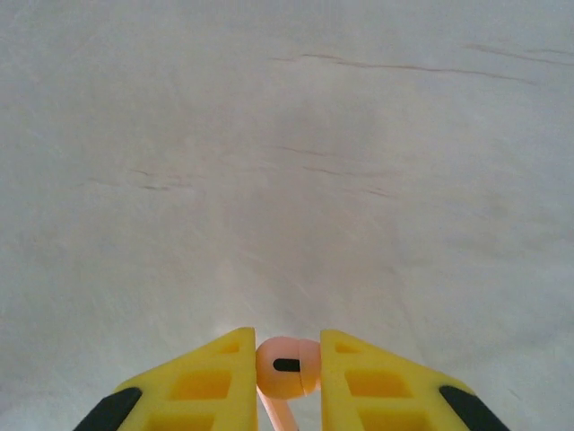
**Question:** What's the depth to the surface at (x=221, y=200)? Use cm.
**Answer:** 11.3 centimeters

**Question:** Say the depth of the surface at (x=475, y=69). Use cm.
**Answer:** 9.7 centimeters

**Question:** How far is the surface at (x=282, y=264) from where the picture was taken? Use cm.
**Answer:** 11.6 centimeters

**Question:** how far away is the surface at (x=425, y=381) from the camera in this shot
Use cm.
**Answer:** 6.4 centimeters

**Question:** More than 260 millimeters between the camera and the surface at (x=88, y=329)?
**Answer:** no

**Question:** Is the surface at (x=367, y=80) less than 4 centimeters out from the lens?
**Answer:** no

